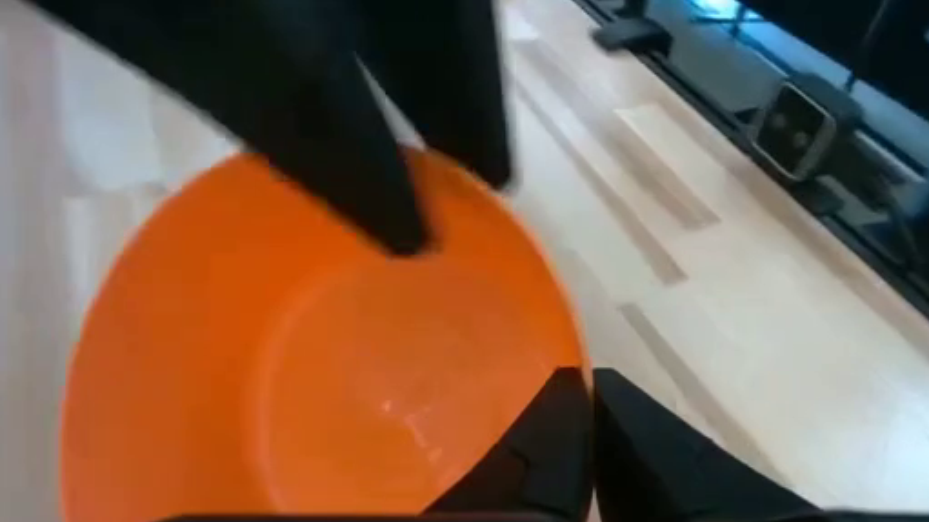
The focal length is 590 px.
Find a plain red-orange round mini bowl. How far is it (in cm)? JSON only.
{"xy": [306, 370], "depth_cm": 14.7}
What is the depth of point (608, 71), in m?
0.417
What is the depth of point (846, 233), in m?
0.330
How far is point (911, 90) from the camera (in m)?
1.962
